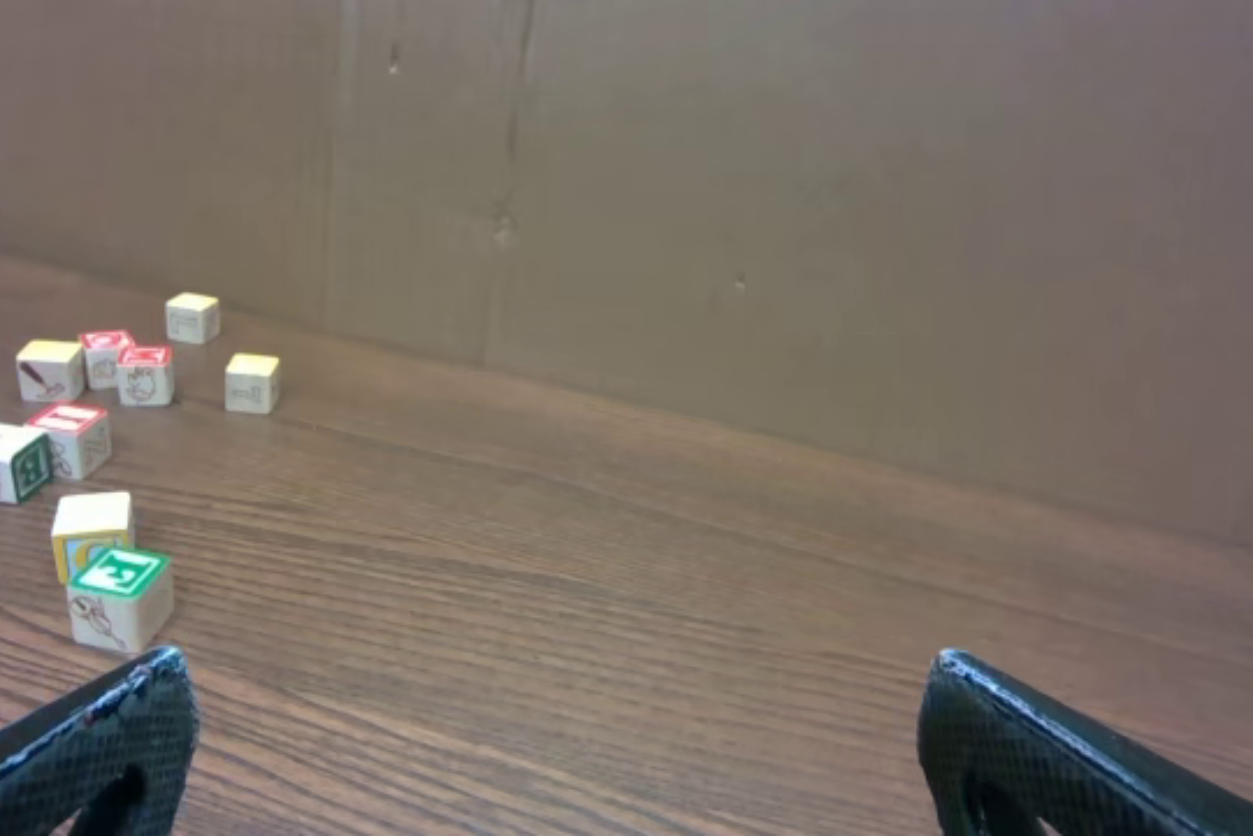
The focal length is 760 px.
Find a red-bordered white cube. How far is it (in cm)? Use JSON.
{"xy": [77, 426], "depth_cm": 40.7}
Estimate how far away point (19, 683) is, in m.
0.293
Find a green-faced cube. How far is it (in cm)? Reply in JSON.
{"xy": [119, 591], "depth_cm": 30.6}
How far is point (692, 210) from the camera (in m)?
0.564
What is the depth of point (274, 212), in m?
0.636
